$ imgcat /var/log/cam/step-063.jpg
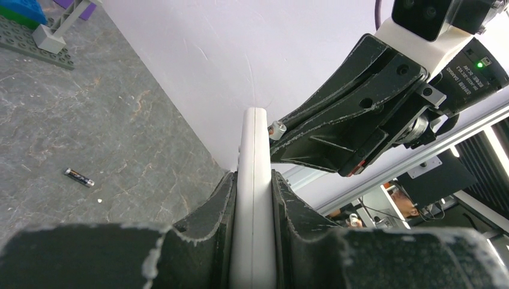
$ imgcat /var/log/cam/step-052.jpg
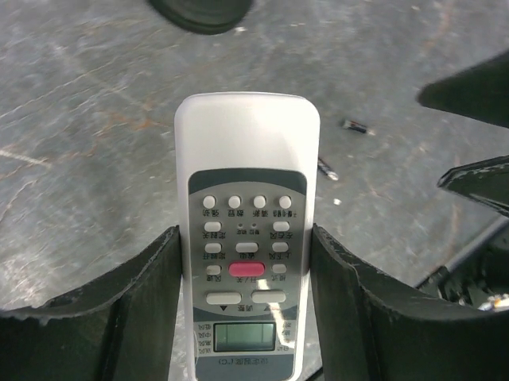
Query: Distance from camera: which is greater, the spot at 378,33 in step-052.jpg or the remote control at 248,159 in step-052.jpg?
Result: The spot at 378,33 in step-052.jpg.
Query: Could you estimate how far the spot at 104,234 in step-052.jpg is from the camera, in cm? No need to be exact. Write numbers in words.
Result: Twenty-seven centimetres.
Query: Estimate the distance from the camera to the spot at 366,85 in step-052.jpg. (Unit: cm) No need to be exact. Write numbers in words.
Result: Forty centimetres.
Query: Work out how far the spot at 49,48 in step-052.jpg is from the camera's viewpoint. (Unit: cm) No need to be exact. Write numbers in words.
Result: Twenty-six centimetres.
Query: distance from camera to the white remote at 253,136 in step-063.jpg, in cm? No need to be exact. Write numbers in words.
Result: Fifteen centimetres.
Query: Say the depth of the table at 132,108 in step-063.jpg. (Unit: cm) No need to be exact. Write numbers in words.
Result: Sixty-one centimetres.
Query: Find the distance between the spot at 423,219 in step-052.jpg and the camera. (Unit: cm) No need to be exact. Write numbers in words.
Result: Forty-four centimetres.
